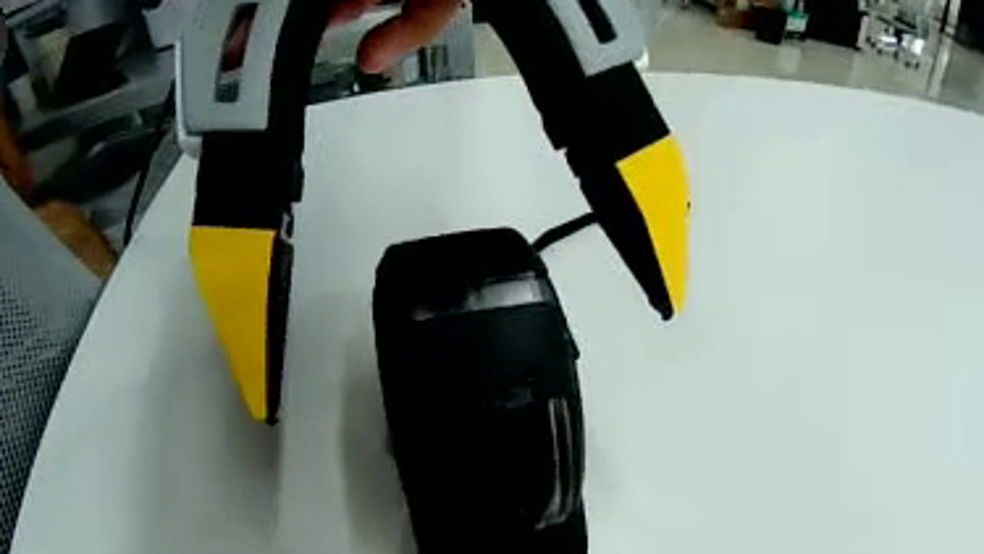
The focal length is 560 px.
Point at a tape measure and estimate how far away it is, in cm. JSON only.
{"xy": [481, 421], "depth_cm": 11.1}
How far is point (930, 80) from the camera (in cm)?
312.7
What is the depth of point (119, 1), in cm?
78.6
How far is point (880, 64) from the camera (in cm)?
324.5
